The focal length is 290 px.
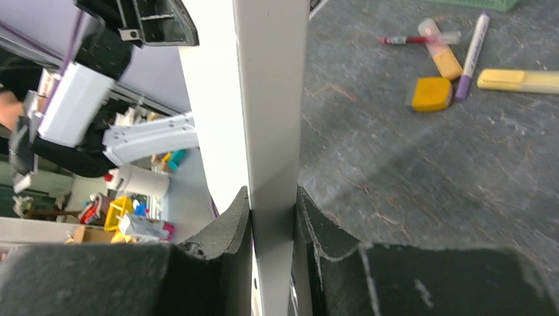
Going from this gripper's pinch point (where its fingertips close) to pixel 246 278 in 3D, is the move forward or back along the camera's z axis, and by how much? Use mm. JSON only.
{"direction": "back", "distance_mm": 46}

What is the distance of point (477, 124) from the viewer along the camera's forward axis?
0.346m

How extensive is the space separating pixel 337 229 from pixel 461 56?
40.7cm

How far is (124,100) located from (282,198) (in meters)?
0.810

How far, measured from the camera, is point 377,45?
496 mm

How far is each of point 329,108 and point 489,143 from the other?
0.859 ft

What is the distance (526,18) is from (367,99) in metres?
0.213

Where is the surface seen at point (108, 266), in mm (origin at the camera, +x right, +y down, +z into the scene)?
(-19, 12, 32)

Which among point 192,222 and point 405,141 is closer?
point 405,141

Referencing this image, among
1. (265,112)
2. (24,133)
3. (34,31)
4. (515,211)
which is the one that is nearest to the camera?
(265,112)

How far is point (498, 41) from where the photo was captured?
1.177 feet

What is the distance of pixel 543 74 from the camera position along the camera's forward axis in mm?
304

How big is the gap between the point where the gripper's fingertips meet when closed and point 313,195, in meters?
0.351

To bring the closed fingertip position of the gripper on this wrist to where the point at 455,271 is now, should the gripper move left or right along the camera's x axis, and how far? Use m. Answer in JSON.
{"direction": "right", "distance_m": 0.022}

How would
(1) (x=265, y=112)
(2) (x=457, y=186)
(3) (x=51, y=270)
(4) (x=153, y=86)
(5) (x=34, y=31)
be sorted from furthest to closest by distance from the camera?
1. (4) (x=153, y=86)
2. (5) (x=34, y=31)
3. (2) (x=457, y=186)
4. (1) (x=265, y=112)
5. (3) (x=51, y=270)

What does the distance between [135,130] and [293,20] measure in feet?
1.640

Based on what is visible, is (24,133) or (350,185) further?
(24,133)

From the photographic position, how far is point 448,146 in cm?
36.2

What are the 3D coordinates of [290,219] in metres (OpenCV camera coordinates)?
(0.005, 0.027, 0.126)

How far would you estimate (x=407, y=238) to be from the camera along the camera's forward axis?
362 mm

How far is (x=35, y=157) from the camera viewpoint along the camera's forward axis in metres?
0.580

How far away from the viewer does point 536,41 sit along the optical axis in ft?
1.082

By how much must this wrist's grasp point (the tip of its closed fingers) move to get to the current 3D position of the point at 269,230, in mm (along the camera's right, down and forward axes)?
(-2, 15, -24)

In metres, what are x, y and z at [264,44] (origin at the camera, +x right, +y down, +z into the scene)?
(-0.004, -0.032, 0.080)

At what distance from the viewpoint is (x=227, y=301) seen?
67mm

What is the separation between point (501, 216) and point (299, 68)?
32.9 cm

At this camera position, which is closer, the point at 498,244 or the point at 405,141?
the point at 498,244
